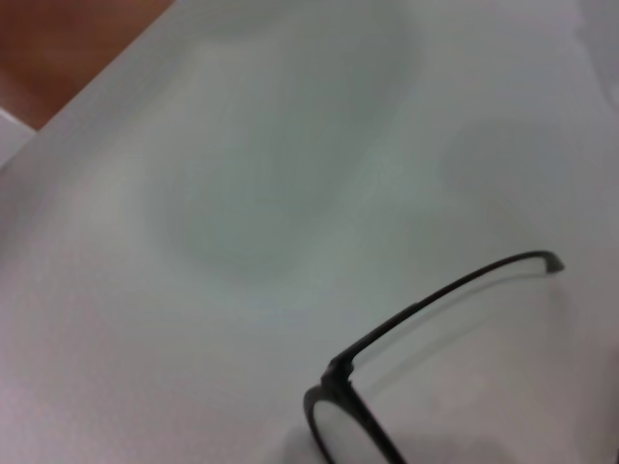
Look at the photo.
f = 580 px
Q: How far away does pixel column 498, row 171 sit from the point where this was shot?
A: Approximately 274 millimeters.
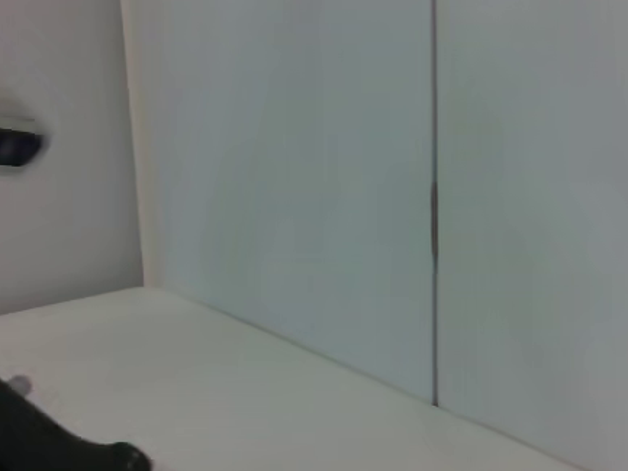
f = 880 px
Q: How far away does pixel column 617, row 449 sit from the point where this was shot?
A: Approximately 492 millimeters.
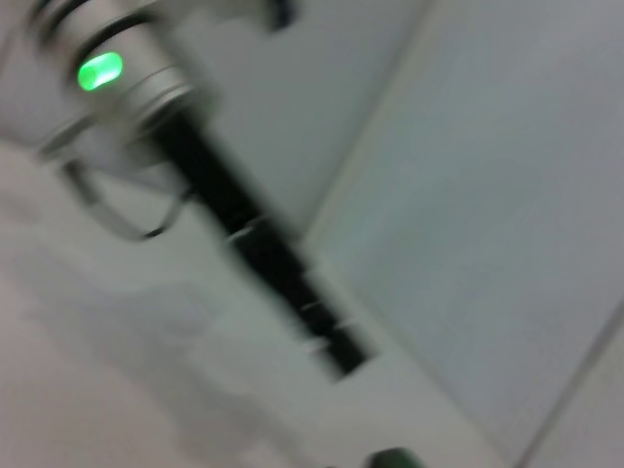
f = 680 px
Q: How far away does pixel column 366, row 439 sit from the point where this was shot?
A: Approximately 459 millimeters.
